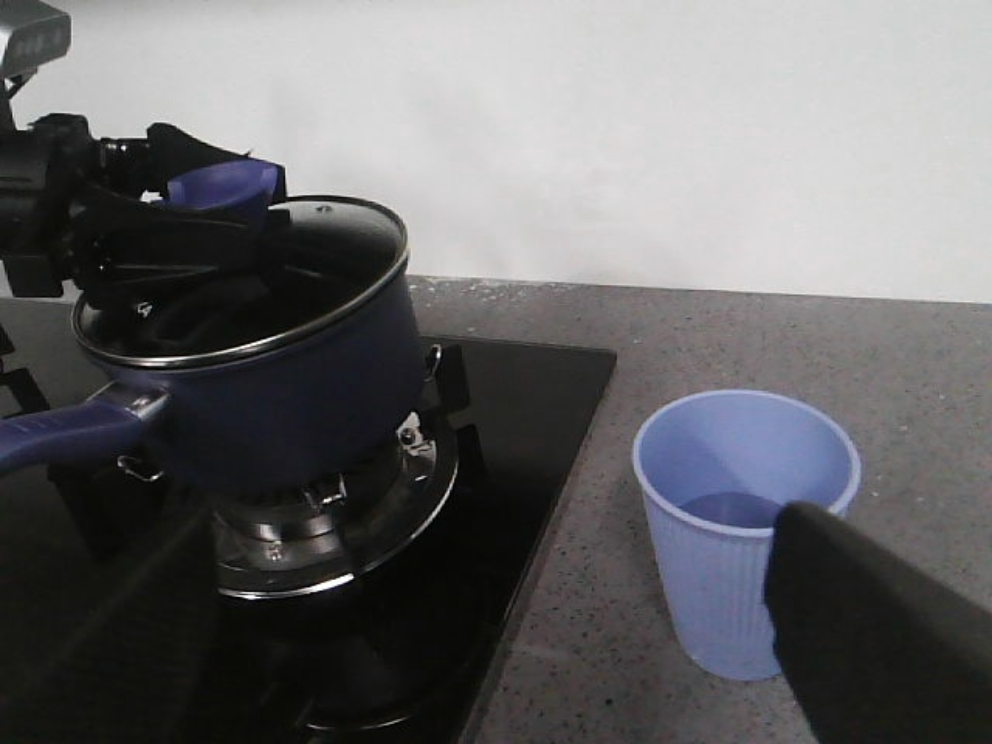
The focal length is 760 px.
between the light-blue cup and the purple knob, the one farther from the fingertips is the purple knob.
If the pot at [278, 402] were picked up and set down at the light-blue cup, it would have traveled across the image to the right.
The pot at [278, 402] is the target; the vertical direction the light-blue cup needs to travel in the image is up.
